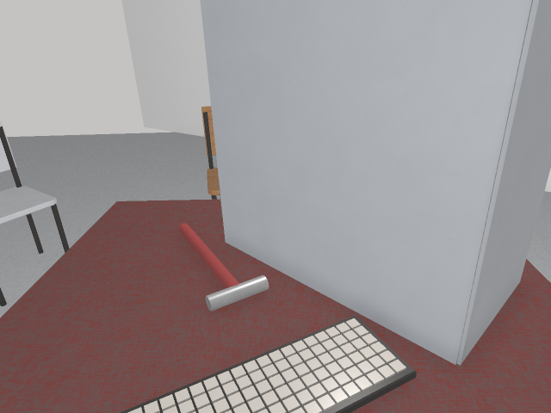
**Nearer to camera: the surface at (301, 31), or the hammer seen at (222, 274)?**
Between the surface at (301, 31) and the hammer seen at (222, 274), the lens is nearest to the surface at (301, 31).

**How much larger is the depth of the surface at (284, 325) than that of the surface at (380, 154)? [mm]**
In this image, the surface at (284, 325) is behind the surface at (380, 154) by roughly 105 millimeters.

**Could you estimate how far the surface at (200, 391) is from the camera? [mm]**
The surface at (200, 391) sits 494 millimeters from the camera.

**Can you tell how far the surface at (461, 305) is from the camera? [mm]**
From where the picture was taken, the surface at (461, 305) is about 502 millimeters away.

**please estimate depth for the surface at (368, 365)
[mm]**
In this image, the depth of the surface at (368, 365) is roughly 523 millimeters.

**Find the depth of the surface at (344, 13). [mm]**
The surface at (344, 13) has a depth from the camera of 489 millimeters.

